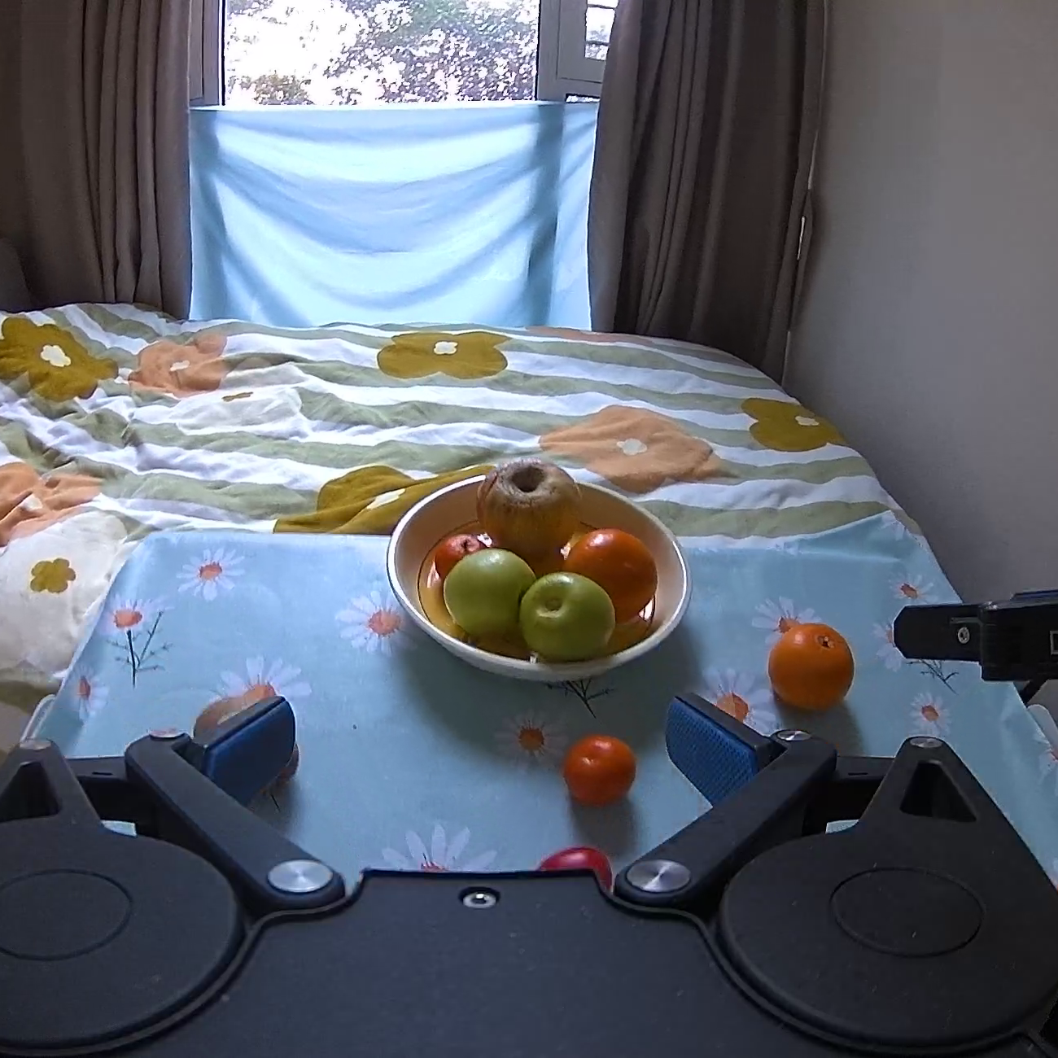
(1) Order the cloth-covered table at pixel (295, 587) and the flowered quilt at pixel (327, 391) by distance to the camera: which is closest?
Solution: the cloth-covered table
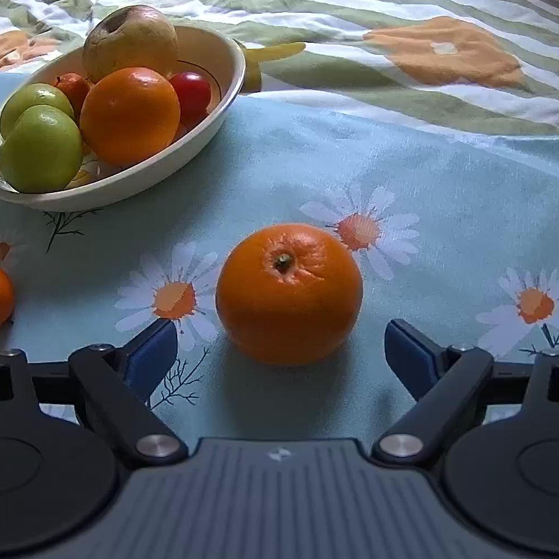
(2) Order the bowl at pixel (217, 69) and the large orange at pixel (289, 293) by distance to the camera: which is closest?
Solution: the large orange
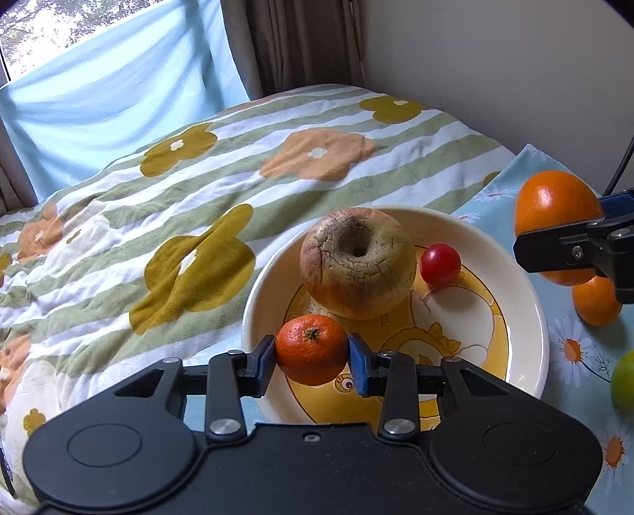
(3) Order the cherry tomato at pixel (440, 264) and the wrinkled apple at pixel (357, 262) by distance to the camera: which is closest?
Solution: the wrinkled apple
